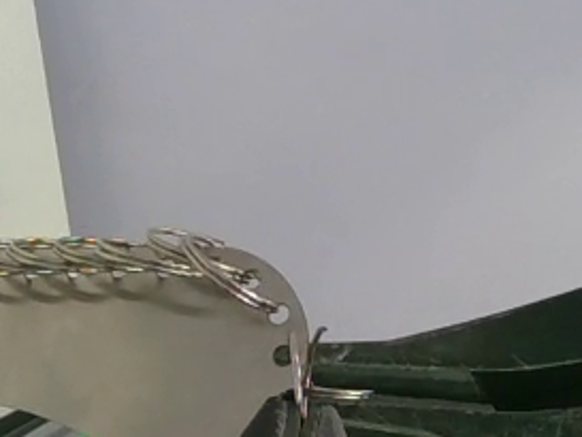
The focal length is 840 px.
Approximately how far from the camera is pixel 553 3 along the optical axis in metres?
0.692

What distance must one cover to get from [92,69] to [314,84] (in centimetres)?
20.8

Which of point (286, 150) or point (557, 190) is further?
point (286, 150)

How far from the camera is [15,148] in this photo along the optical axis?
2.277 ft

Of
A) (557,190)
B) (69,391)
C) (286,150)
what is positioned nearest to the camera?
(69,391)

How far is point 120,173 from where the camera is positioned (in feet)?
2.623

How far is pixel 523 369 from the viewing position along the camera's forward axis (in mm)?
197

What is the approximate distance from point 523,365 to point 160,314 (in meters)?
0.089

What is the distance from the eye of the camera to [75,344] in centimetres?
17.3

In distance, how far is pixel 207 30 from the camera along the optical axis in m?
0.766

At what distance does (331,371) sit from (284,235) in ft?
1.940

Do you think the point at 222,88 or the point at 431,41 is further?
the point at 222,88

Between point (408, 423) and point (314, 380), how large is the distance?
0.98 inches

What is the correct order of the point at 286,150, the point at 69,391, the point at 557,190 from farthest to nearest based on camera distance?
the point at 286,150, the point at 557,190, the point at 69,391

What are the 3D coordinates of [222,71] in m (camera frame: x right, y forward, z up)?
(-0.059, 0.766, 0.128)

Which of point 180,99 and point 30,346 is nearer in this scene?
point 30,346

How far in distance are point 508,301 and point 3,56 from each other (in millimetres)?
466

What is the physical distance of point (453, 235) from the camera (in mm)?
729

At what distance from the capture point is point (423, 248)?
29.02 inches

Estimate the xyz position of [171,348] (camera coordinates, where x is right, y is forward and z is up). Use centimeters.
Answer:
(-2.4, 16.5, -2.6)

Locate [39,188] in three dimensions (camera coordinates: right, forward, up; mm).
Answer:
(-210, 721, 23)

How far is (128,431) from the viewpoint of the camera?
16.6cm

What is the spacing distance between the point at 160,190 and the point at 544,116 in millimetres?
348
